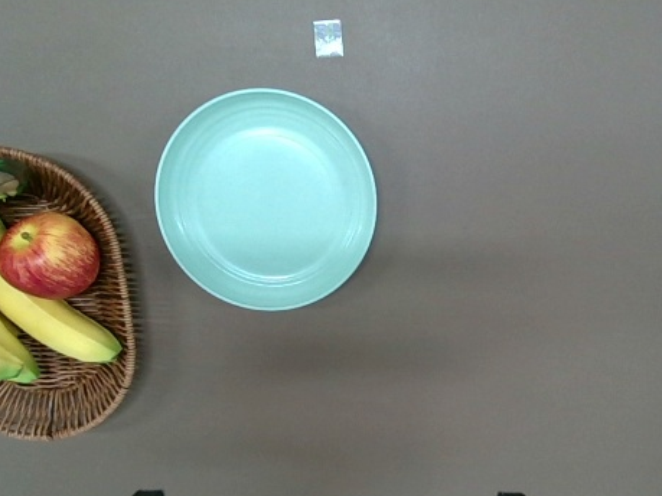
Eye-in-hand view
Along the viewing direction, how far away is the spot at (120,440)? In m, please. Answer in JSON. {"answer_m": 0.588}
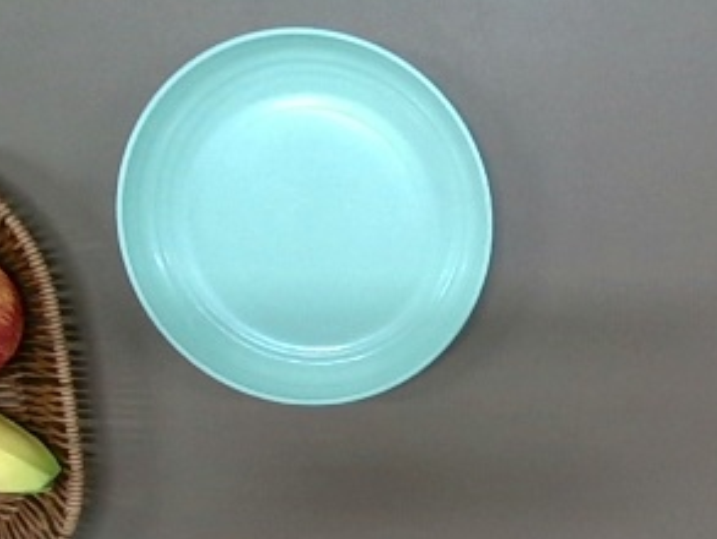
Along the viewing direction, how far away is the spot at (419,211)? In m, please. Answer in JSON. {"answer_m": 0.527}
